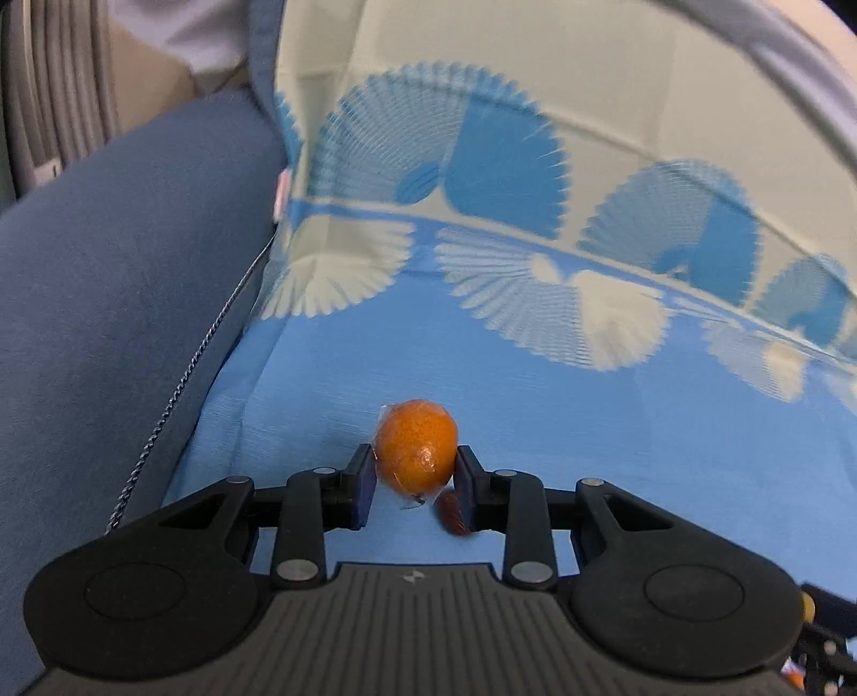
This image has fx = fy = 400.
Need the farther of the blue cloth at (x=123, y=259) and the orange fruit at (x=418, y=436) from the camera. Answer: the blue cloth
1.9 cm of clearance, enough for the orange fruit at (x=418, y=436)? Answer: no
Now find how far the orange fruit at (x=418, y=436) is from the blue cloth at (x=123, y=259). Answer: 19.6 cm
